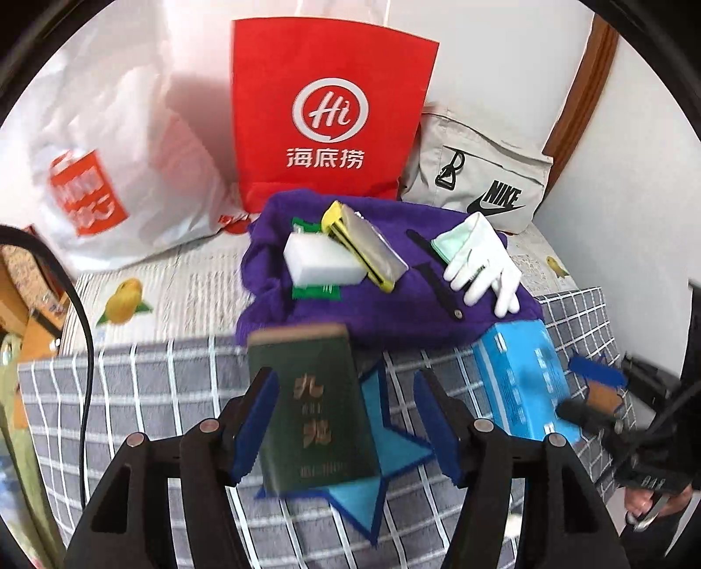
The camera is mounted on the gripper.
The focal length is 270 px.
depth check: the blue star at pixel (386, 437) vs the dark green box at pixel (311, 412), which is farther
blue star
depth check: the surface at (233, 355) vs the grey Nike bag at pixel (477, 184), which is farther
grey Nike bag at pixel (477, 184)
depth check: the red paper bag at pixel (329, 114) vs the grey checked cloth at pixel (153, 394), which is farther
red paper bag
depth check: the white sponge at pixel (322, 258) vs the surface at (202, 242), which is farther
surface at (202, 242)
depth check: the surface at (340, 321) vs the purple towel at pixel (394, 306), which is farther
purple towel at pixel (394, 306)
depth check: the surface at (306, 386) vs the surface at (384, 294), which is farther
surface at (384, 294)
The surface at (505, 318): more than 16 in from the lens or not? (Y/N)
N.
